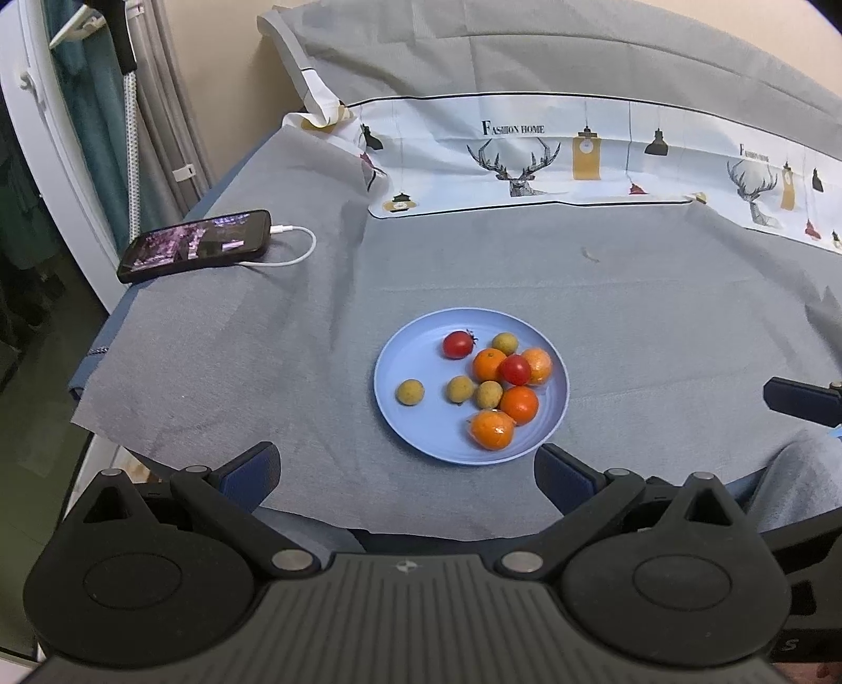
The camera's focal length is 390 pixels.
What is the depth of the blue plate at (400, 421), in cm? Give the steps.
True size ~ 19.6 cm
Edge pixels: (374, 368), (567, 404)
Size in the image = sqrt((567 - 374)**2 + (404 - 368)**2) = 196 px
Distance = focal length * true size / size in the image = 390 * 19.6 / 196 = 39.0 cm
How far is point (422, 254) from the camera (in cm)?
57.1
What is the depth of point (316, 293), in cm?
40.7
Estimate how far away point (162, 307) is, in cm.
27.8
